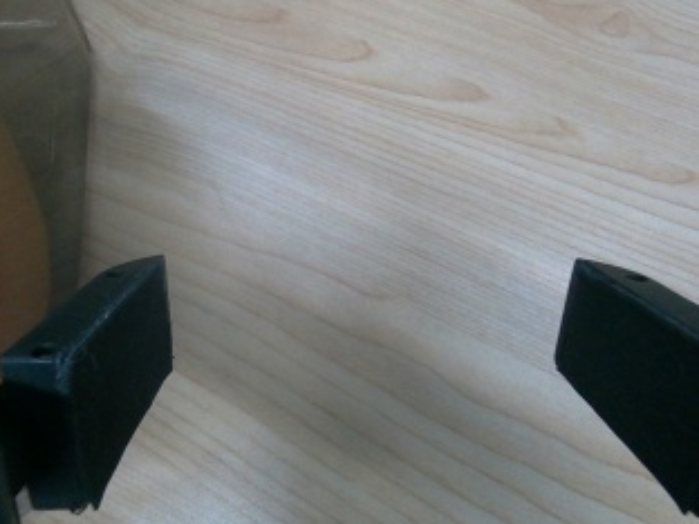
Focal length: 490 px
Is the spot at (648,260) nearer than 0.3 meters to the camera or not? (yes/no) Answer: yes
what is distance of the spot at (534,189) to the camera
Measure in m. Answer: Roughly 0.188 meters.
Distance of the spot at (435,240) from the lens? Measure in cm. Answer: Around 17.9 centimeters.
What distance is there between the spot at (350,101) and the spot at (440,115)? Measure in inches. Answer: Straight line: 1.4 inches.
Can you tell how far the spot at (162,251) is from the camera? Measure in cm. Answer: Somewhere near 17.3 centimeters.
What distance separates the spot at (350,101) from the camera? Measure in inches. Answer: 7.7 inches, roughly.
